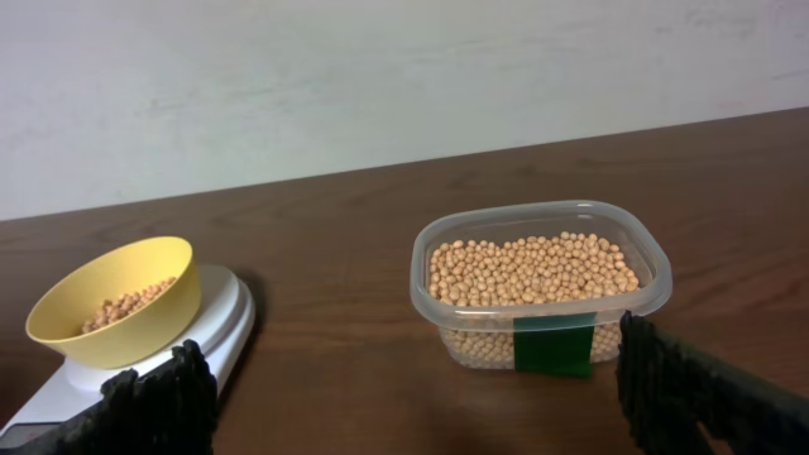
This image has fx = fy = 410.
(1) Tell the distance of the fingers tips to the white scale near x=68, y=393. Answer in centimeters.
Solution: approx 34.2 cm
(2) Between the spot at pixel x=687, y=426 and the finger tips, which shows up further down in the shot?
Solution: the spot at pixel x=687, y=426
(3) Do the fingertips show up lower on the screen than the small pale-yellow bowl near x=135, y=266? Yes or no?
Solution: yes
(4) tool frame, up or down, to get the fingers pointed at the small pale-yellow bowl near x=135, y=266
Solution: down
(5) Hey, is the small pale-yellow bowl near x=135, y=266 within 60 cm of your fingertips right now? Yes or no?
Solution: yes
